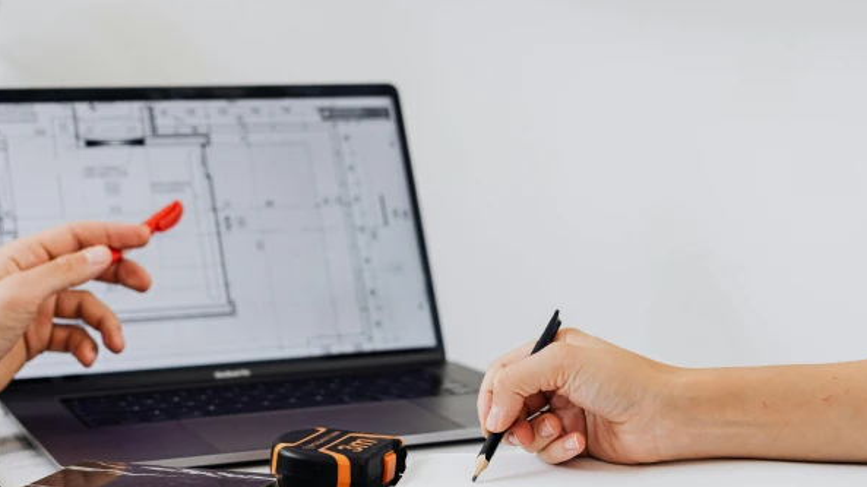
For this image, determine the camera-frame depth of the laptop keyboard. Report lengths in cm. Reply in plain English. Roughly 111 cm from the viewpoint.
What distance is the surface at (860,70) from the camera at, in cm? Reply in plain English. It's roughly 141 cm from the lens.
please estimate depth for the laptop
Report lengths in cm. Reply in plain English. About 118 cm from the camera.
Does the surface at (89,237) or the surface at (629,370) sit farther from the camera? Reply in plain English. The surface at (89,237).
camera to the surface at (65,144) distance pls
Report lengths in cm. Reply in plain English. It's 117 cm away.
